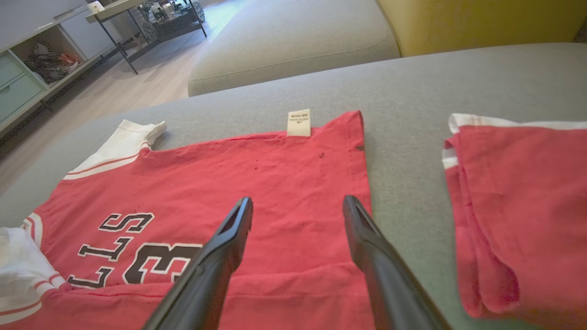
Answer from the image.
1. If I'm looking through this camera, how far away is point (180, 292) in inches? Answer in a sentence.
The range from the camera to point (180, 292) is 2.4 in.
2. depth from camera for point (182, 66)
Give it in inches. Answer in a sentence.
The camera is separated from point (182, 66) by 66.5 in.
3. I need the actual distance from point (407, 107) to point (204, 31), not the on-screen one. Give it in inches. Answer in a sentence.
From point (407, 107) to point (204, 31) it is 103.4 in.
4. is point (263, 192) nearer to camera compared to point (246, 113)
yes
5. Estimate the camera's range to point (407, 107). Give it in inches. Answer in a sentence.
Looking through the camera, point (407, 107) is about 9.9 in away.
6. What's the camera depth reading for point (365, 77) in inches? Answer in a sentence.
The scene depth at point (365, 77) is 12.7 in.
7. Give an estimate of the distance between point (246, 113) and point (263, 192). Give it in inches. Answer in a sentence.
A straight line from point (246, 113) to point (263, 192) would be 6.2 in long.
